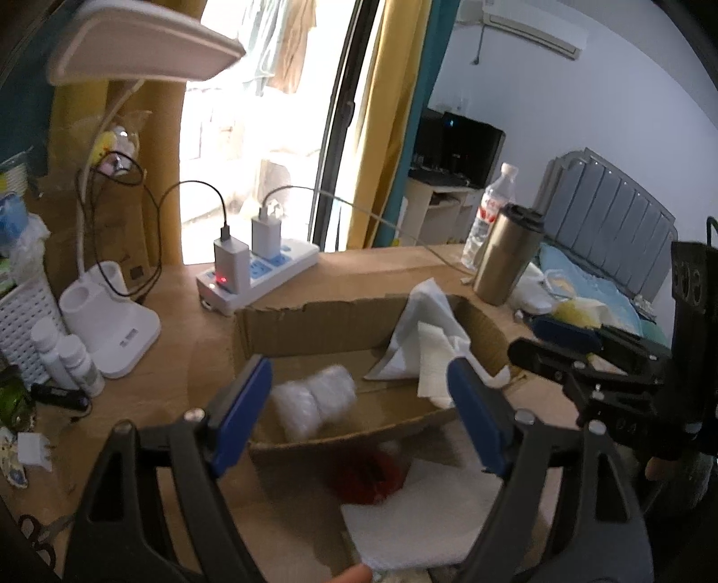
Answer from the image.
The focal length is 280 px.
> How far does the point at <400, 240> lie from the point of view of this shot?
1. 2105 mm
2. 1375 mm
2.
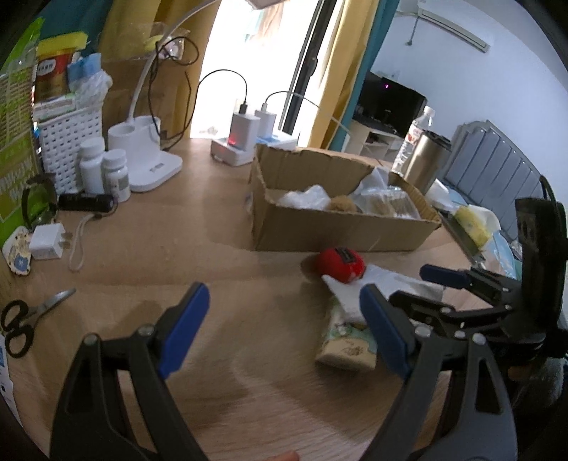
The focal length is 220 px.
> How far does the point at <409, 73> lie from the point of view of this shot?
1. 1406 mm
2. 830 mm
1.
